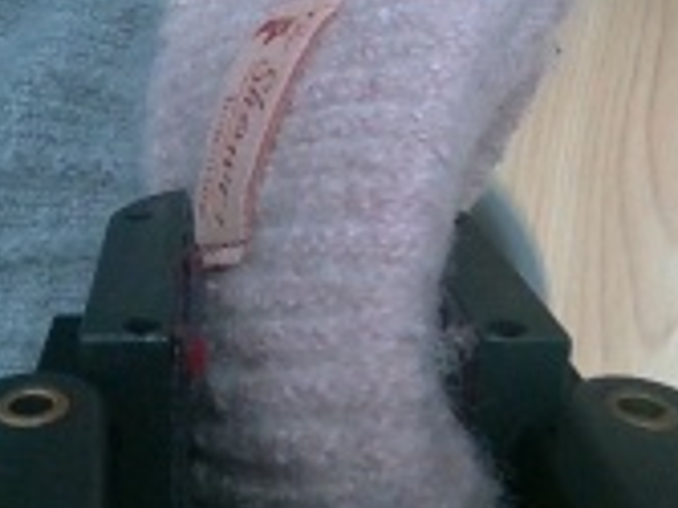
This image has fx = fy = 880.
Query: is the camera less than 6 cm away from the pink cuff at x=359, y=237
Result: No
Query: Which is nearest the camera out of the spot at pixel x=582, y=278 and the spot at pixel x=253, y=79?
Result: spot at pixel x=253, y=79
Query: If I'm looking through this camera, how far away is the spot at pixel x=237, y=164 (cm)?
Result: 9.7
